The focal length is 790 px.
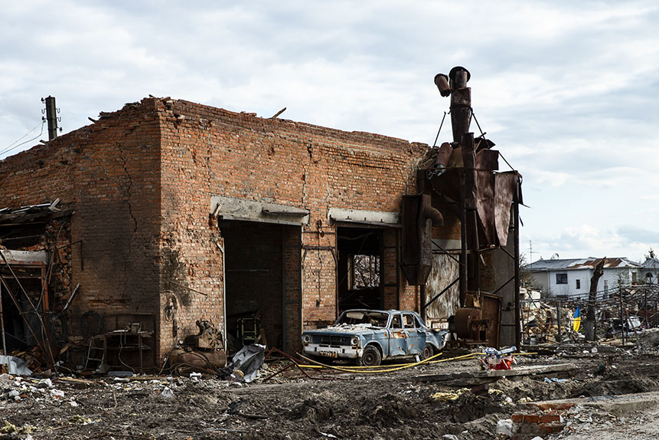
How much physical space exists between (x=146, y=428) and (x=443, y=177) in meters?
15.7

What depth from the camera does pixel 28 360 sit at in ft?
52.2

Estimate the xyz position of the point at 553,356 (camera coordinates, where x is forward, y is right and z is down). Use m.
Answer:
(22.41, 6.23, 3.81)

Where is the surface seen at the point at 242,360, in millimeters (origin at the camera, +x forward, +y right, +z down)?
(16900, -1869, 3008)

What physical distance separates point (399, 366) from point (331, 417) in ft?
25.0

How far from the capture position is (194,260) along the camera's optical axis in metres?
17.7

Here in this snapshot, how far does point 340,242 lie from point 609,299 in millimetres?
22112

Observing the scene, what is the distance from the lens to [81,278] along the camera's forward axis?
17538 mm

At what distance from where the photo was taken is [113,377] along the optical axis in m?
15.6

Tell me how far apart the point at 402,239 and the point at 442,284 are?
95.0 inches

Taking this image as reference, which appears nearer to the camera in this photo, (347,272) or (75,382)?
(75,382)

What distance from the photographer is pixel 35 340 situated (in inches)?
672

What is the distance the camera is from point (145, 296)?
56.0 ft

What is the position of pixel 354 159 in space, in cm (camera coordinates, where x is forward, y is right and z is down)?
(2235, 70, -169)

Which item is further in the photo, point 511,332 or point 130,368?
point 511,332

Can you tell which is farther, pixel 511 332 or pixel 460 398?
pixel 511 332

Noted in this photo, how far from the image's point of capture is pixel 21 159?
19363mm

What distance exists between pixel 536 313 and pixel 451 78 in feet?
52.4

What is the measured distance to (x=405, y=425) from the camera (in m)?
10.3

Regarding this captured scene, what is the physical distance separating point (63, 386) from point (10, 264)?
13.3ft

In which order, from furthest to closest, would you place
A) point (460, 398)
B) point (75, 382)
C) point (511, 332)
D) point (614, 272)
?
point (614, 272)
point (511, 332)
point (75, 382)
point (460, 398)

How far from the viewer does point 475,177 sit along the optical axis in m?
23.5

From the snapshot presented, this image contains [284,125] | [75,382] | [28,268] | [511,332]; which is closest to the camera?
[75,382]
